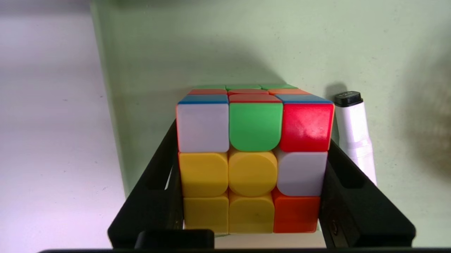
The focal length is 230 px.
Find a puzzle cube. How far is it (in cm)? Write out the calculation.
Location: (255, 110)
Edges: (229, 122), (281, 122)
Size in pixels = 281 − 229 = 52 px
Real size ≈ 1.9 cm
Depth = focal length × real size / size in pixels = 230 × 1.9 / 52 = 8.4 cm
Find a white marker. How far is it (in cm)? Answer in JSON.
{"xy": [356, 145], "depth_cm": 13.0}
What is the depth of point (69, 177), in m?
0.148
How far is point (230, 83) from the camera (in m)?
0.132
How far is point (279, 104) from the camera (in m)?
0.083
